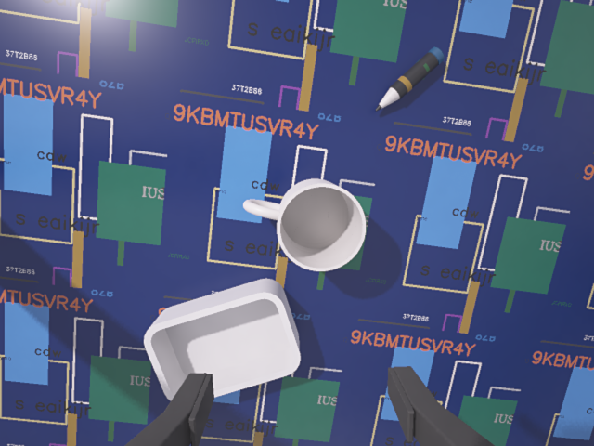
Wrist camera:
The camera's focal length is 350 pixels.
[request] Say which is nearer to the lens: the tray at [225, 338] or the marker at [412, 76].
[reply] marker
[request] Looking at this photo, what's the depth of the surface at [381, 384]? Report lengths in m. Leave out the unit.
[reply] 0.445
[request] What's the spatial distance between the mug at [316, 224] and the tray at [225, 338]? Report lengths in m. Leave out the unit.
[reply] 0.176
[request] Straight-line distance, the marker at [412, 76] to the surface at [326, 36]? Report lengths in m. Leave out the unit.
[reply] 0.100
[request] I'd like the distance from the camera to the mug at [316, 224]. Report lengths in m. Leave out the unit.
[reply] 0.402
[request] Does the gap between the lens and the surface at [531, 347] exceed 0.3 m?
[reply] yes
